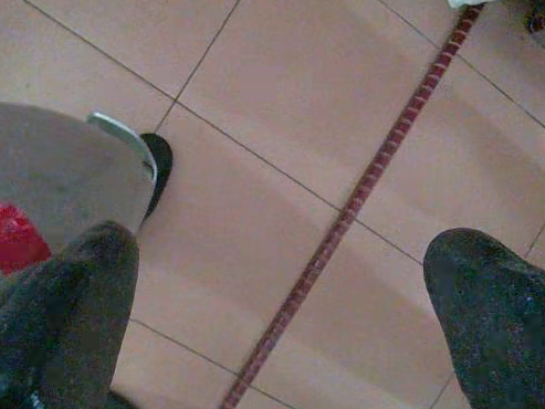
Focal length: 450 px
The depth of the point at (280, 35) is 24.8 in.
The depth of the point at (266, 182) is 25.9 in.
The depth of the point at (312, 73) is 25.5 in.
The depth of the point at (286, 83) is 25.3 in.
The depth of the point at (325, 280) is 27.1 in.
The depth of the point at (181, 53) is 23.9 in.
